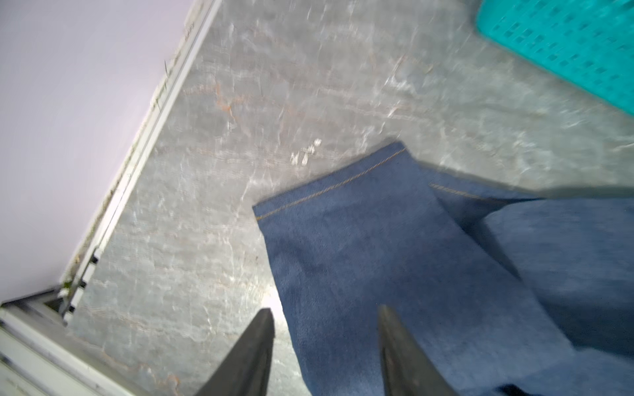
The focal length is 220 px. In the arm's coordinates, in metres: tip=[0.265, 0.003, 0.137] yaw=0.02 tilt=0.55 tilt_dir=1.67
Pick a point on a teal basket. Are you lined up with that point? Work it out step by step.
Teal basket: at (575, 36)
Spot straight below the gripper: (322, 264)
Error right in the picture ≈ 0.196 m
Error up in the picture ≈ 0.169 m
Picture right, in the arm's axes = (cos(yaw), sin(yaw)) = (cos(0.02), sin(0.02)) = (1.000, 0.020)
Picture up, in the arm's axes = (-sin(yaw), cos(yaw)) = (-0.020, 1.000)
Move = error right · picture right + error up · picture up = 0.196 · (1.000, 0.020) + 0.169 · (-0.020, 1.000) = (0.193, 0.173) m
Target = tip + move = (0.265, 0.003) + (0.193, 0.173) = (0.458, 0.176) m
Distance to move = √(0.193² + 0.173²) = 0.259 m
Lined up (within 0.02 m)? 0.259 ≥ 0.02, so no
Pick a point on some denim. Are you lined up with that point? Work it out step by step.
Denim: at (370, 240)
Spot straight below the gripper: (322, 264)
Error right in the picture ≈ 0.045 m
Error up in the picture ≈ 0.021 m
Picture right, in the arm's axes = (cos(yaw), sin(yaw)) = (cos(0.02), sin(0.02)) = (1.000, 0.020)
Picture up, in the arm's axes = (-sin(yaw), cos(yaw)) = (-0.020, 1.000)
Move = error right · picture right + error up · picture up = 0.045 · (1.000, 0.020) + 0.021 · (-0.020, 1.000) = (0.045, 0.022) m
Target = tip + move = (0.265, 0.003) + (0.045, 0.022) = (0.310, 0.025) m
Distance to move = √(0.045² + 0.022²) = 0.050 m
Lined up (within 0.02 m)? 0.050 ≥ 0.02, so no
